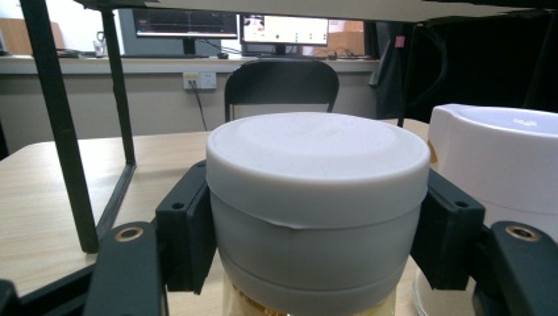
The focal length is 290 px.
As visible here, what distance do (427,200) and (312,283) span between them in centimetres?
3.8

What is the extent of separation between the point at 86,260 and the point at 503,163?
32.1 centimetres

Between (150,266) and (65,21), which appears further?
(65,21)

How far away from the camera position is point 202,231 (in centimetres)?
7.7

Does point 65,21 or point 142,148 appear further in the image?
point 65,21

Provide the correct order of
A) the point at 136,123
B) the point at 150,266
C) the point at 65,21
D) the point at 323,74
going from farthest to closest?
the point at 65,21 → the point at 136,123 → the point at 323,74 → the point at 150,266

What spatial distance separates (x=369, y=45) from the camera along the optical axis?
208.4 centimetres

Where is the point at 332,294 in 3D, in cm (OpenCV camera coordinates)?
(1.2, 3.1, 6.4)

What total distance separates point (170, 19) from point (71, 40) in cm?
184.2

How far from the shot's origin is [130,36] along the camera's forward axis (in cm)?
176.4

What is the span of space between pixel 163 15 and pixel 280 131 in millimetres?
1897

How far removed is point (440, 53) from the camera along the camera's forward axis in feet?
4.766

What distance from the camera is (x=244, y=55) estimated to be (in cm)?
185.7

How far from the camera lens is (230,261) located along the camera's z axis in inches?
2.90

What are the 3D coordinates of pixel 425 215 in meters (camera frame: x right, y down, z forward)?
(0.040, 0.015, 0.077)

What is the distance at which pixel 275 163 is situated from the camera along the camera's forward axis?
6.2cm

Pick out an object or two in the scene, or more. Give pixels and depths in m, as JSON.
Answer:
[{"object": "grey lid", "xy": [316, 163], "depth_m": 0.062}]

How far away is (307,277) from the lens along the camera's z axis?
6.3 cm
